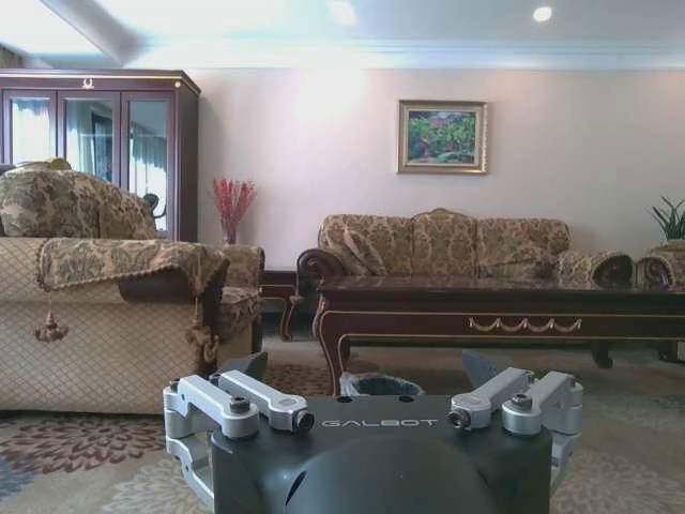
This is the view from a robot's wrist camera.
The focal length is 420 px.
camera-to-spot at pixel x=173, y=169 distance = 11.1 feet.
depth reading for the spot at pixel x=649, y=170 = 12.2 feet.
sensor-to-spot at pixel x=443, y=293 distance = 5.5 feet.
